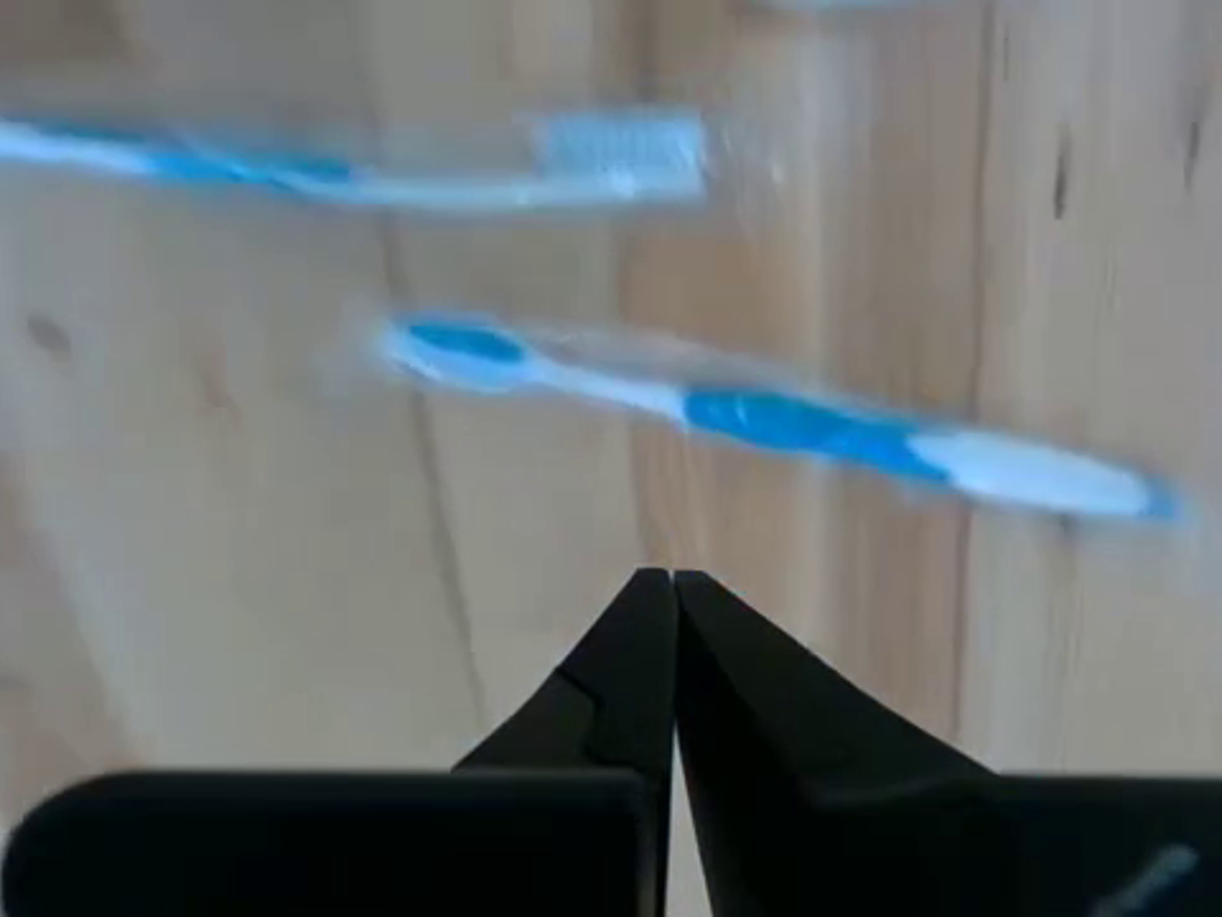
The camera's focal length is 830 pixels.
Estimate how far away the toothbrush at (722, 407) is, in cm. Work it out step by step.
True span ≈ 18.8 cm
Edges: (383, 335), (1177, 504)
Apparent span = sqrt((1177 - 383)^2 + (504 - 335)^2) = 812 px
Depth = focal length * true span / apparent span = 830 * 18.8 / 812 = 19.2 cm
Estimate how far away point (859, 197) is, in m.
0.169
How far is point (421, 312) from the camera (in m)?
0.175
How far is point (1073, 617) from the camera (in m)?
0.206
